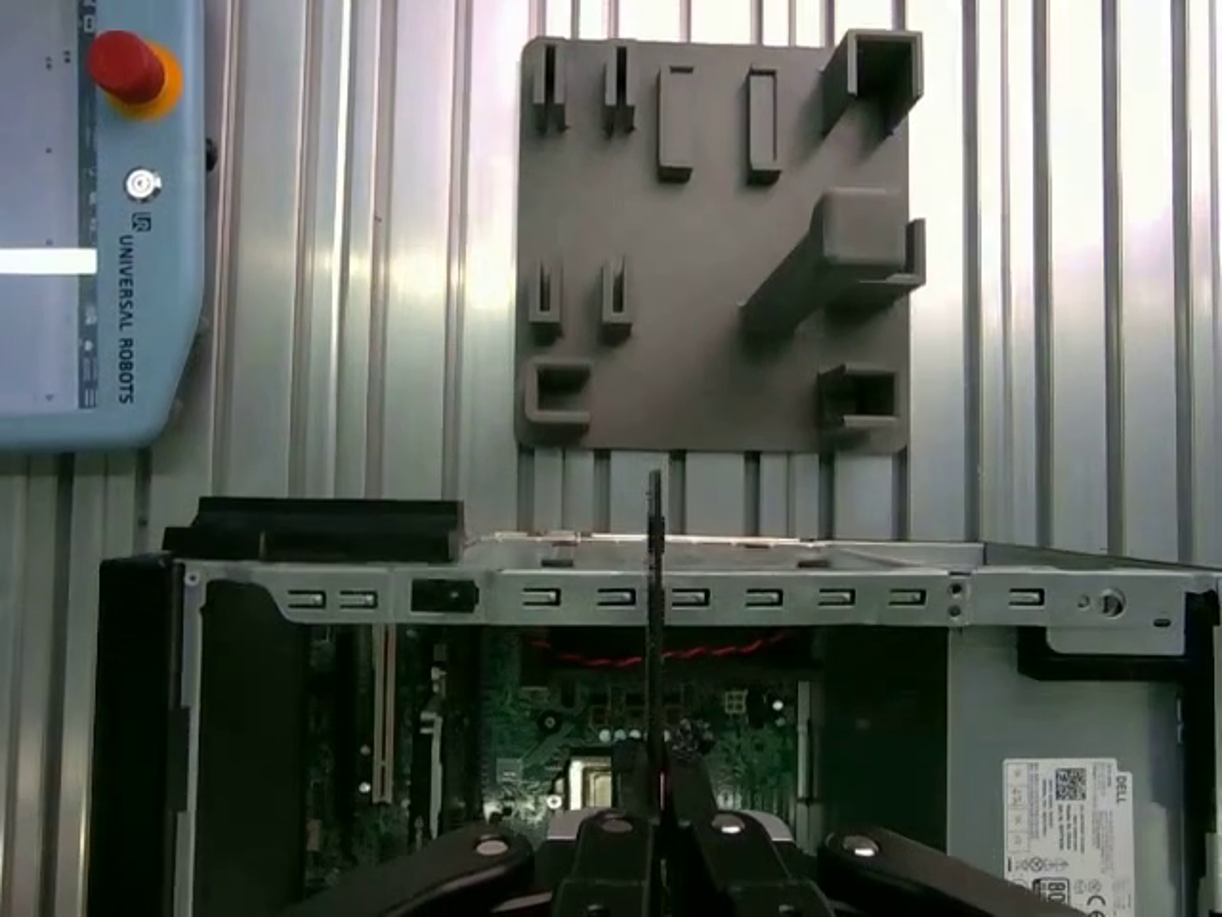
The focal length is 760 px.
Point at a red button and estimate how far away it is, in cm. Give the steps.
Pixel: (125, 67)
Endpoints: (108, 93), (143, 40)
Apparent size = sqrt((143 - 108)^2 + (93 - 40)^2) = 64 px
Physical size: about 2.9 cm
Distance = focal length * physical size / apparent size = 760 * 2.9 / 64 = 34.4 cm
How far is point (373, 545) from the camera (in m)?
0.240
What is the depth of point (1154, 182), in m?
0.412
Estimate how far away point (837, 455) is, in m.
0.399
